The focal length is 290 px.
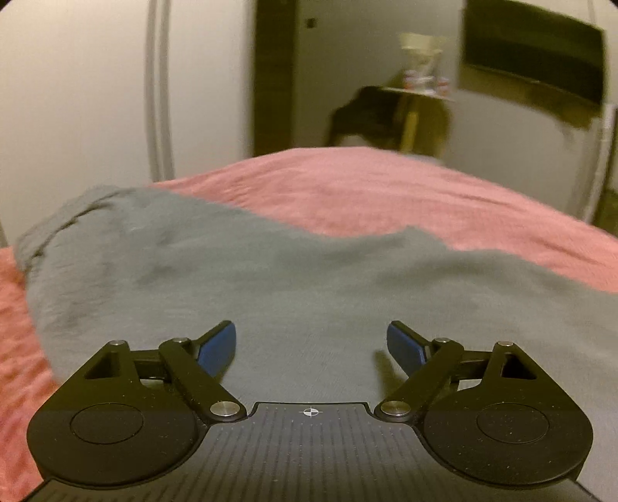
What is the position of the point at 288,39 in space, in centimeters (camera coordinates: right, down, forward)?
(-19.0, -189.0, 200.2)

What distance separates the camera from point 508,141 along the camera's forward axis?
140.8cm

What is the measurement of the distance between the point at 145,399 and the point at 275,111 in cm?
268.7

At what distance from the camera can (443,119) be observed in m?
1.603

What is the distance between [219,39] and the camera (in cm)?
95.5

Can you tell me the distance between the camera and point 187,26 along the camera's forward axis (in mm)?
802

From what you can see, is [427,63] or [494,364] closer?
[494,364]

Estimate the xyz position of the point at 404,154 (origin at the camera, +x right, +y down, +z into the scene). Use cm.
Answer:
(54.5, -59.8, 155.7)

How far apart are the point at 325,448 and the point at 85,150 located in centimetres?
108.3

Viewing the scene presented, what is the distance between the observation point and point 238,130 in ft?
4.198

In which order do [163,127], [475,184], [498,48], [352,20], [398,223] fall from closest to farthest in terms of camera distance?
[398,223]
[475,184]
[163,127]
[498,48]
[352,20]

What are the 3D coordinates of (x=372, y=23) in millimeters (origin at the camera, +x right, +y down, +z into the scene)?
(453, -1689, 1561)

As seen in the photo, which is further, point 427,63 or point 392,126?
point 392,126

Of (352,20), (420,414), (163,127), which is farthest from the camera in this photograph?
(352,20)

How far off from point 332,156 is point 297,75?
81.79 inches

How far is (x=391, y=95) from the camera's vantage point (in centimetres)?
160.4

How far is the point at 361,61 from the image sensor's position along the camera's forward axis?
177.2cm

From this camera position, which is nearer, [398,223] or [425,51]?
[398,223]

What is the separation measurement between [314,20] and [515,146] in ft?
5.958

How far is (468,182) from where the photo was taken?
20.07 inches

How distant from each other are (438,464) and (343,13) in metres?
2.501

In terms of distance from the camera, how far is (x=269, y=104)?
2.369 metres

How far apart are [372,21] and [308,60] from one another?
2.172 feet
